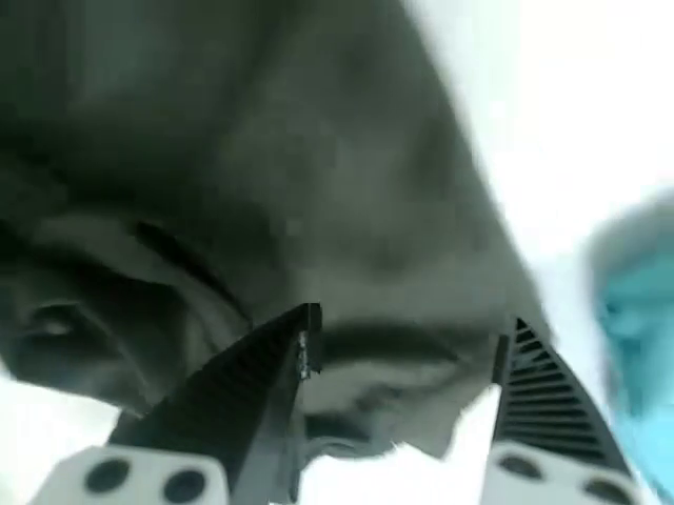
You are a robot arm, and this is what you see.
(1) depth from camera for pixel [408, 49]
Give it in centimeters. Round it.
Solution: 14
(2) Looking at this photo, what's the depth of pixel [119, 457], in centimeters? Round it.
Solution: 7
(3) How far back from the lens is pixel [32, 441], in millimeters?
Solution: 192
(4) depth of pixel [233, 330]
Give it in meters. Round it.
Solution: 0.17
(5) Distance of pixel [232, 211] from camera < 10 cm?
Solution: Nope.
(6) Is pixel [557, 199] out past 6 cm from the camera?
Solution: Yep.
